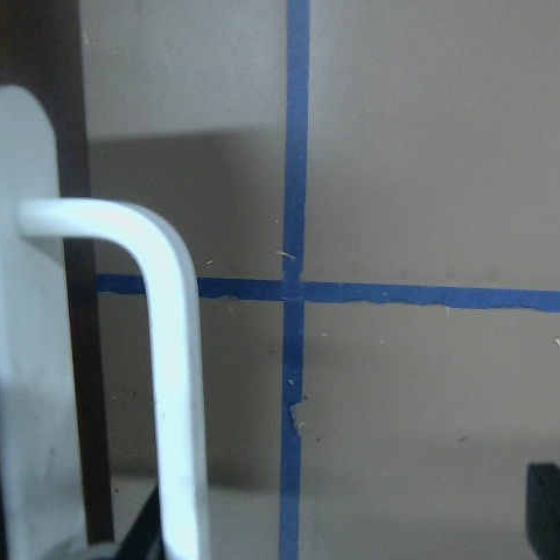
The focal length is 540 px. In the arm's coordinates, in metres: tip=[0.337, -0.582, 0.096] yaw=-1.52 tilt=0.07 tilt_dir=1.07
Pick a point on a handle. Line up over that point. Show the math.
Handle: pixel (132, 226)
Spot straight below the gripper: (356, 389)
Error right in the image ≈ -0.047 m
Error up in the image ≈ 0.073 m
Image right, in the arm's axes = (cos(yaw), sin(yaw)) = (cos(-1.52), sin(-1.52)) = (0.051, -0.999)
Image up, in the arm's axes = (-sin(yaw), cos(yaw)) = (0.999, 0.051)
Move = error right × image right + error up × image up = -0.047 × (0.051, -0.999) + 0.073 × (0.999, 0.051) = (0.071, 0.051) m
Goal = tip + move = (0.337, -0.582) + (0.071, 0.051) = (0.408, -0.531) m
Distance to move = √(0.071² + 0.051²) = 0.087 m
Already lined up (within 0.02 m)? 0.087 ≥ 0.02, so no
